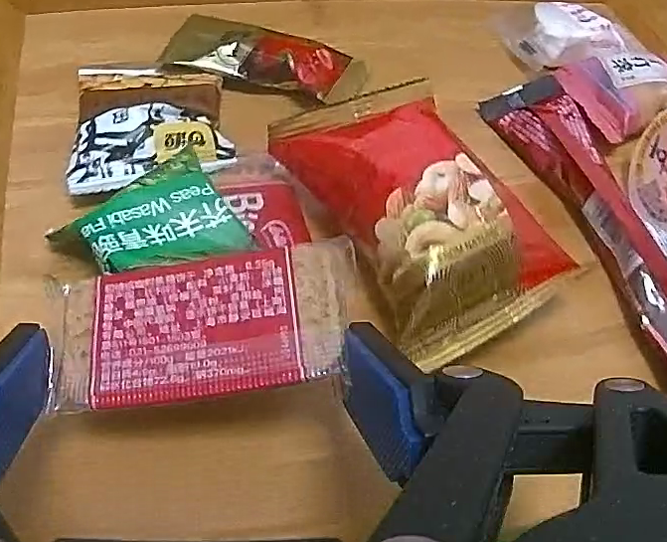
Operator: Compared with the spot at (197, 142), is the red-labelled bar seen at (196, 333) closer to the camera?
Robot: yes
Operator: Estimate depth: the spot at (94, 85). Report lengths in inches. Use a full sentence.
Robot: The spot at (94, 85) lies at roughly 9.8 inches from the camera.
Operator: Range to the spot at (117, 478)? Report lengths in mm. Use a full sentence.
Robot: In camera coordinates, the spot at (117, 478) has a depth of 171 millimeters.
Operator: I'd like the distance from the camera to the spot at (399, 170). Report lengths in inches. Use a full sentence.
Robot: The camera sees the spot at (399, 170) at a depth of 7.9 inches.
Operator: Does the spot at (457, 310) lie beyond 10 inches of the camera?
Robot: no
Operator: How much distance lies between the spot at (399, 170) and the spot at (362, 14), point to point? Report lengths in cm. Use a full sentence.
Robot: The actual distance between the spot at (399, 170) and the spot at (362, 14) is close to 14.4 centimeters.
